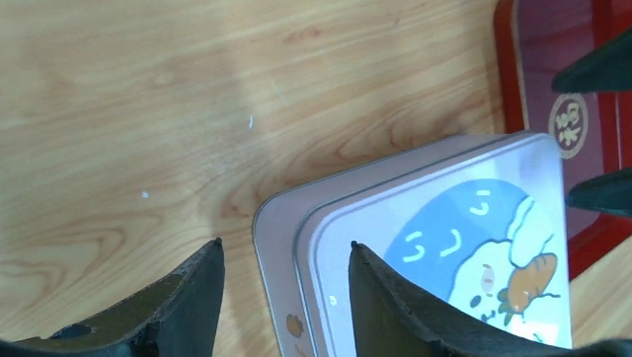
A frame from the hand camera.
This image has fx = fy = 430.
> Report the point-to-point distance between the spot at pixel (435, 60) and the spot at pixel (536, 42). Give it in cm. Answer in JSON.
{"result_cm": 10.5}
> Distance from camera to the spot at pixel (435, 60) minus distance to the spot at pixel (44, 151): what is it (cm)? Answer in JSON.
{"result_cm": 11.3}
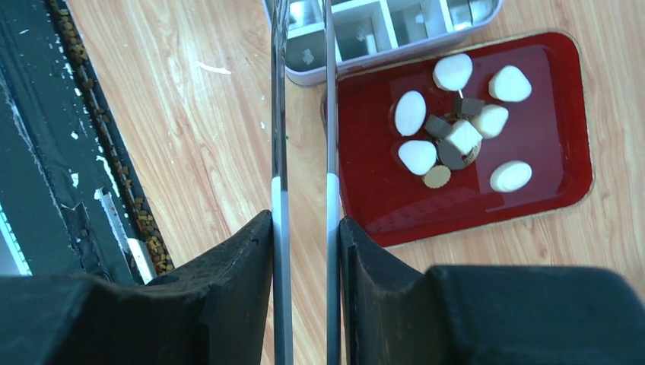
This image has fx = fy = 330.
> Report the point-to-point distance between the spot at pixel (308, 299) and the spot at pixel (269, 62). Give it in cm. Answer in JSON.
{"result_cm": 24.4}
